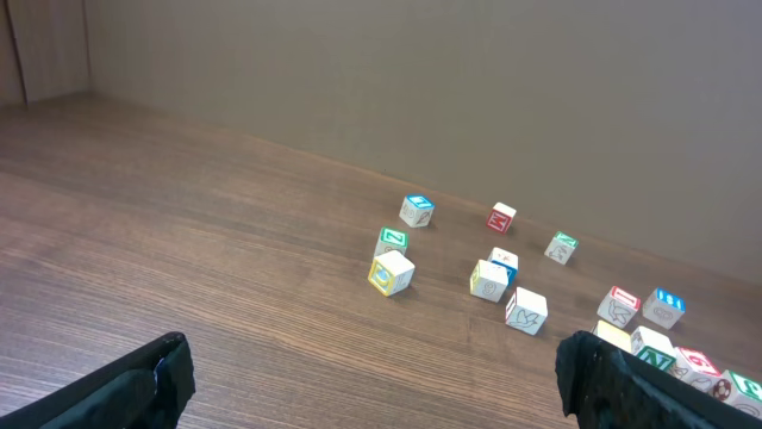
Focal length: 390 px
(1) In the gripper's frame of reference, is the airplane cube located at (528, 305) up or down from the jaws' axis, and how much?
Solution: 17.1 centimeters down.
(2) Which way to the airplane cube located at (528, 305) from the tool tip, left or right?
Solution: Right.
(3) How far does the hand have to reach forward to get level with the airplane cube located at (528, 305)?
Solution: 22.7 centimeters.
